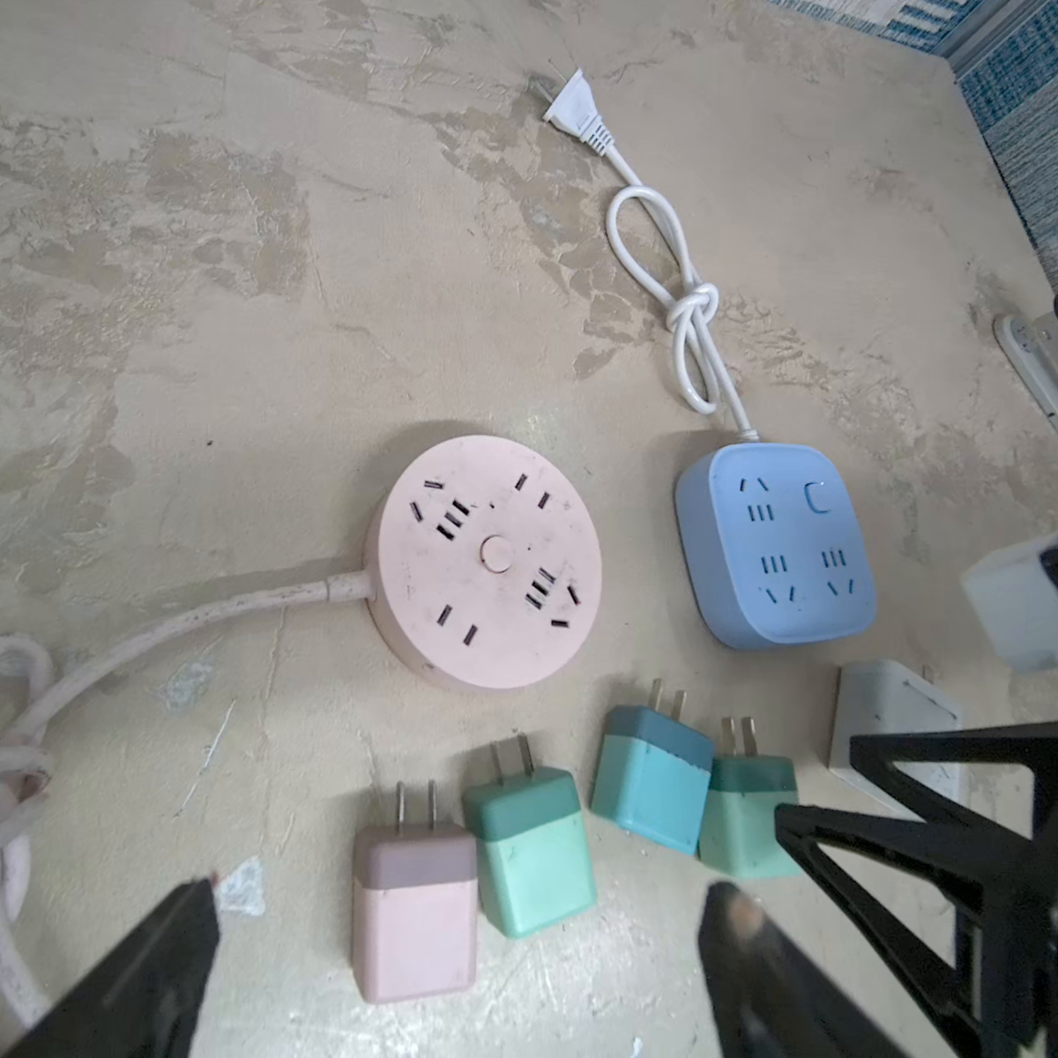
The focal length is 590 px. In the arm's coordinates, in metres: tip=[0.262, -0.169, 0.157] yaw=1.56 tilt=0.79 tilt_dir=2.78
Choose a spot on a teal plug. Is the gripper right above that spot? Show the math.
Teal plug: pixel (525, 821)
Where the gripper would land: (327, 754)
Gap right in the image ~ 0.070 m
Gap up in the image ~ -0.022 m
Image right, in the arm's axes = (cos(yaw), sin(yaw)) = (cos(1.56), sin(1.56)) = (0.011, 1.000)
Image up, in the arm's axes = (-sin(yaw), cos(yaw)) = (-1.000, 0.011)
Move = gap right * image right + gap up * image up = 0.070 * (0.011, 1.000) + (-0.022) * (-1.000, 0.011) = (0.023, 0.070) m
Target = tip + move = (0.262, -0.169) + (0.023, 0.070) = (0.285, -0.099) m
Length of the move = sqrt(0.023**2 + 0.070**2) = 0.074 m
Lined up (within 0.02 m)? 0.074 >= 0.02, so no
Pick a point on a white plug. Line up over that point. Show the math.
White plug: pixel (572, 112)
Where the gripper would land: (327, 754)
Gap right in the image ~ 0.130 m
Gap up in the image ~ 0.339 m
Image right, in the arm's axes = (cos(yaw), sin(yaw)) = (cos(1.56), sin(1.56)) = (0.011, 1.000)
Image up, in the arm's axes = (-sin(yaw), cos(yaw)) = (-1.000, 0.011)
Move = gap right * image right + gap up * image up = 0.130 * (0.011, 1.000) + 0.339 * (-1.000, 0.011) = (-0.338, 0.134) m
Target = tip + move = (0.262, -0.169) + (-0.338, 0.134) = (-0.076, -0.035) m
Length of the move = sqrt((-0.338)**2 + 0.134**2) = 0.364 m
Already lined up (within 0.02 m)? 0.364 >= 0.02, so no
